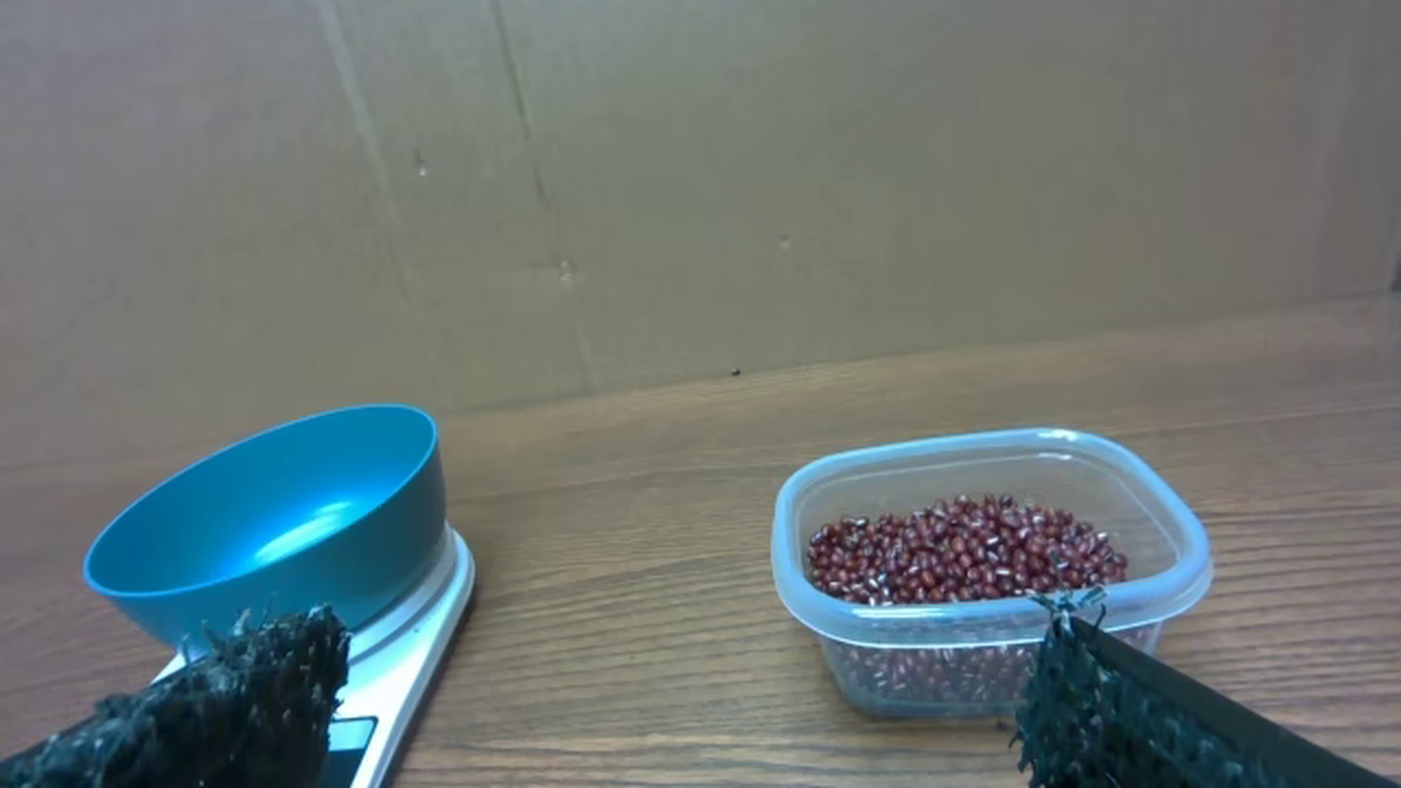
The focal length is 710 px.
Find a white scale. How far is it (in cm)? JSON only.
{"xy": [401, 638], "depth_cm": 35.9}
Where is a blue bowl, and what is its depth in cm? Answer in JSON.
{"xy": [294, 524], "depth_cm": 43.2}
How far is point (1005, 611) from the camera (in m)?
0.241
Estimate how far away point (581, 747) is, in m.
0.309
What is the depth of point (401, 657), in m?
0.348
